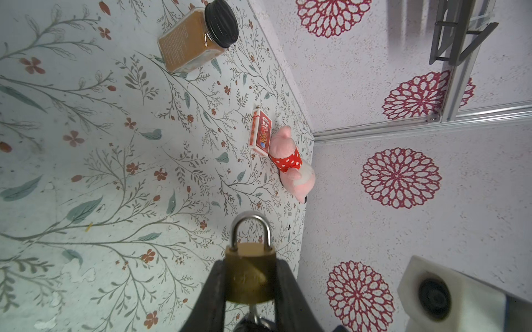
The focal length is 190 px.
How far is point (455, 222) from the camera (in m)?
0.495
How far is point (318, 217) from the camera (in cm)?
69.8
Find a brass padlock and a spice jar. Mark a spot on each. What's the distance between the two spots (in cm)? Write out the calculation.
Brass padlock: pixel (250, 258), depth ≈ 8.4 cm
Spice jar: pixel (200, 37), depth ≈ 21.3 cm
Offset across the image ≈ 18.5 cm
Depth offset = 21.3 - 8.4 = 12.9 cm
Distance = sqrt(offset across the image^2 + depth offset^2) = sqrt(18.5^2 + 12.9^2) = 22.6 cm
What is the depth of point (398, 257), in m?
0.528
